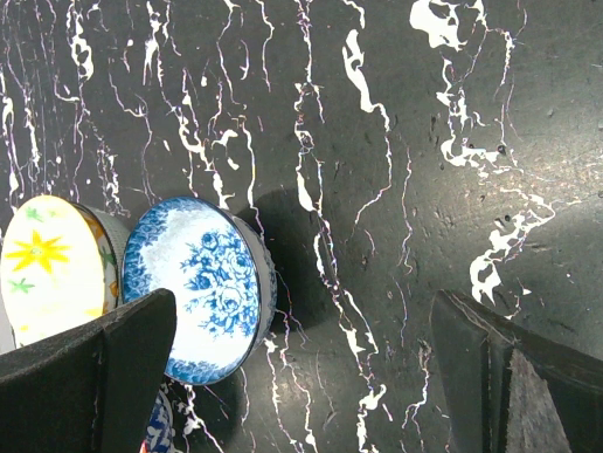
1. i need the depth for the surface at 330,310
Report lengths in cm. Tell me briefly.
From the viewpoint of this photo, the surface at 330,310 is 29.7 cm away.
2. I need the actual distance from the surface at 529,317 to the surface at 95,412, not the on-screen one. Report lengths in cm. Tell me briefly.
The distance separating the surface at 529,317 and the surface at 95,412 is roughly 21.6 cm.
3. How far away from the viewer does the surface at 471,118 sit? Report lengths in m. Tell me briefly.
The depth of the surface at 471,118 is 0.249 m.
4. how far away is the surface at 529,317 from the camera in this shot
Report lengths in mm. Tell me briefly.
The surface at 529,317 lies at roughly 234 mm from the camera.
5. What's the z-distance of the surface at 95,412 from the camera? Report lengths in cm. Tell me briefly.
The camera is separated from the surface at 95,412 by 9.4 cm.
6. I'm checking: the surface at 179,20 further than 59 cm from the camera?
no
